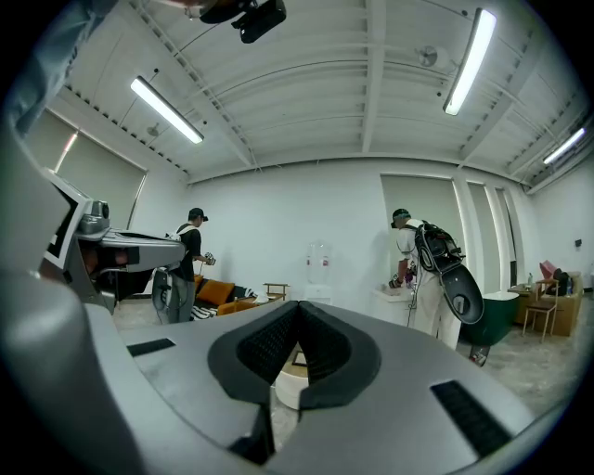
Along the camera's viewing axis, the spot at column 419, row 207 is 1.69 metres out.
The spot at column 354, row 144 is at a depth of 1.89 metres.
The segment joining the spot at column 286, row 104 and the spot at column 419, row 207 has a length of 2.33 metres.
The distance between the lens and the spot at column 275, row 295 is 1.65 metres.
